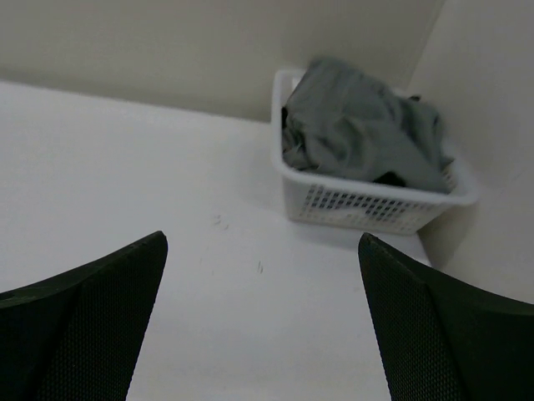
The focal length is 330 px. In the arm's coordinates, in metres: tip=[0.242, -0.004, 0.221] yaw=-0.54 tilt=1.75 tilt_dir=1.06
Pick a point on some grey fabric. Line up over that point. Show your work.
Grey fabric: pixel (349, 129)
Where the gripper would land: below the image
Gap right in the image ~ 0.116 m
Gap up in the image ~ 0.295 m
Image right, in the arm's axes = (cos(yaw), sin(yaw)) = (cos(-0.54), sin(-0.54)) = (0.858, -0.514)
Image up, in the arm's axes = (-sin(yaw), cos(yaw)) = (0.514, 0.858)
Move = gap right * image right + gap up * image up = 0.116 * (0.858, -0.514) + 0.295 * (0.514, 0.858) = (0.251, 0.193) m
New position = tip + move = (0.242, -0.004) + (0.251, 0.193) = (0.493, 0.189) m
Distance to move = sqrt(0.251**2 + 0.193**2) = 0.317 m
Lined up before moving (within 0.02 m)? 0.317 >= 0.02, so no
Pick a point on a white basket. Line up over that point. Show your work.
White basket: pixel (319, 200)
Where the gripper would land: below the image
Gap right in the image ~ 0.082 m
Gap up in the image ~ 0.216 m
Image right, in the arm's axes = (cos(yaw), sin(yaw)) = (cos(-0.54), sin(-0.54)) = (0.858, -0.514)
Image up, in the arm's axes = (-sin(yaw), cos(yaw)) = (0.514, 0.858)
Move = gap right * image right + gap up * image up = 0.082 * (0.858, -0.514) + 0.216 * (0.514, 0.858) = (0.181, 0.143) m
New position = tip + move = (0.242, -0.004) + (0.181, 0.143) = (0.423, 0.139) m
Distance to move = sqrt(0.181**2 + 0.143**2) = 0.231 m
Lined up before moving (within 0.02 m)? 0.231 >= 0.02, so no
